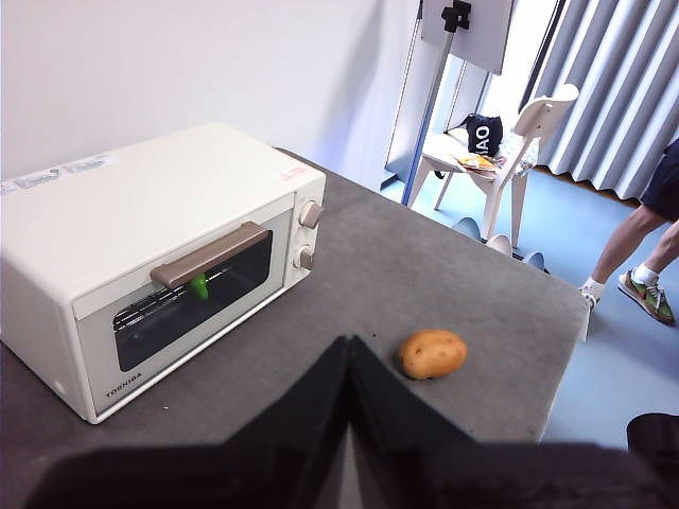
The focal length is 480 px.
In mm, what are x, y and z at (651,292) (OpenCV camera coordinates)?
(1410, 172, 2243)

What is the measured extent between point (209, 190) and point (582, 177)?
3.17 meters

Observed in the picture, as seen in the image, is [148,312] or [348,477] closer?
[148,312]

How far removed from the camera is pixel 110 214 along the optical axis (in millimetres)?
492

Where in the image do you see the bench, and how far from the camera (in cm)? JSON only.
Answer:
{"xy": [446, 265], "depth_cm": 87.5}

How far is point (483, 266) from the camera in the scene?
0.89m

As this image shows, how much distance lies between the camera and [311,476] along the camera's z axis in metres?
0.08

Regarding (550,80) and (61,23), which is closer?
(61,23)

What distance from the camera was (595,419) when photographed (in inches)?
63.61

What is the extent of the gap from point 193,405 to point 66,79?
1.658 ft

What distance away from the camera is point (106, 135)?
0.80m

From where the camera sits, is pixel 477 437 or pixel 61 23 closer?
pixel 477 437

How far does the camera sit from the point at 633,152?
2.96m

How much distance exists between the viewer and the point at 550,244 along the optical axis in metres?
2.56

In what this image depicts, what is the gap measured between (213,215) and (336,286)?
0.987 feet

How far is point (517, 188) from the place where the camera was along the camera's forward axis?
2.15 meters

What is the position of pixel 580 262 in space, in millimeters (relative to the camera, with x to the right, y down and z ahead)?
(1191, 38, 2471)

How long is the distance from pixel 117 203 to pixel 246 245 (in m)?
0.14
